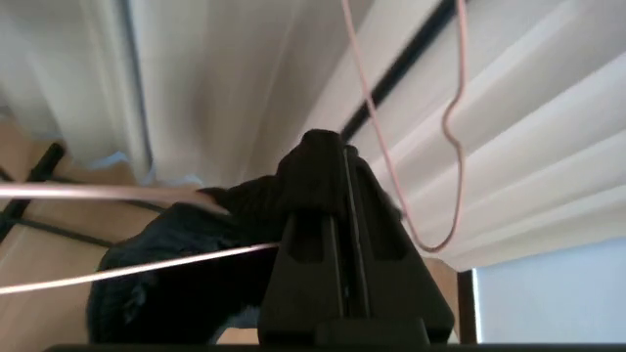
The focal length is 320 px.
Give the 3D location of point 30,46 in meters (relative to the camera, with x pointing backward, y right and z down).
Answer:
(-0.710, -0.632, -0.295)

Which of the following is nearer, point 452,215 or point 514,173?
point 514,173

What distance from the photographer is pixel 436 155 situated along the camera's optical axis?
2.687 feet

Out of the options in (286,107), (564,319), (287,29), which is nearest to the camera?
(287,29)

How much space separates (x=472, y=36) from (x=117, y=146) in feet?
3.818

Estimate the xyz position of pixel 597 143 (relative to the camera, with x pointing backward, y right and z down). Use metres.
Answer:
(-0.662, 0.620, -0.070)

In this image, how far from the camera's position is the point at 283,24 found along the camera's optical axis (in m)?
0.615

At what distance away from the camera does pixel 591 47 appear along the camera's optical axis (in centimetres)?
49.6

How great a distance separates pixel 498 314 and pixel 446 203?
23.52 inches

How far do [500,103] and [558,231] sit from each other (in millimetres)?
668

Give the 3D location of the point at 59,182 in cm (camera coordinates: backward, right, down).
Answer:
(-109.5, -87.5, 2.3)

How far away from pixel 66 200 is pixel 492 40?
1.320m

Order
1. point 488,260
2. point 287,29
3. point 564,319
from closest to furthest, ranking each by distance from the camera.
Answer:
point 287,29, point 564,319, point 488,260

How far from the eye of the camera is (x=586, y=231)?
965mm

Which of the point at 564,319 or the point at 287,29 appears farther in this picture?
the point at 564,319

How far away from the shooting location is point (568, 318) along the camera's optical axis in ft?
3.283

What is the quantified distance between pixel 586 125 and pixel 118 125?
1242 mm

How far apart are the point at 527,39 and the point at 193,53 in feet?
2.157

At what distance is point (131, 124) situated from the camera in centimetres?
90.8

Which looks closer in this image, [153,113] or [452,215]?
[153,113]

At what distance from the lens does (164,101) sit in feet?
2.661

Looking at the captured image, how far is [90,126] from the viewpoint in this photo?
100.7 centimetres

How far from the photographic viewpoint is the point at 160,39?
64.5 centimetres
